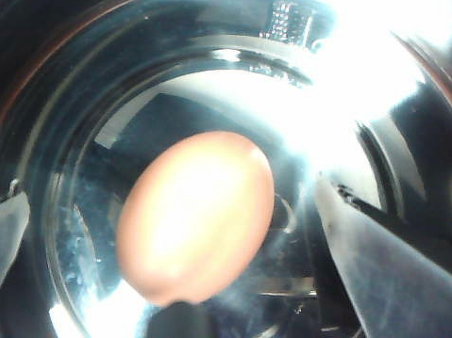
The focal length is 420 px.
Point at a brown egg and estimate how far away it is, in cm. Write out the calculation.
Location: (195, 219)
Opposite edges: (130, 283), (261, 152)
Size in the image = √((261 - 130)² + (283 - 152)²) = 185 px
True size ≈ 5.5 cm
Depth = focal length · true size / size in the image = 420 · 5.5 / 185 = 12.5 cm
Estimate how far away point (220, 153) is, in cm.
12.5
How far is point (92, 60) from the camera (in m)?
0.191
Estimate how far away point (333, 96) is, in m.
0.186
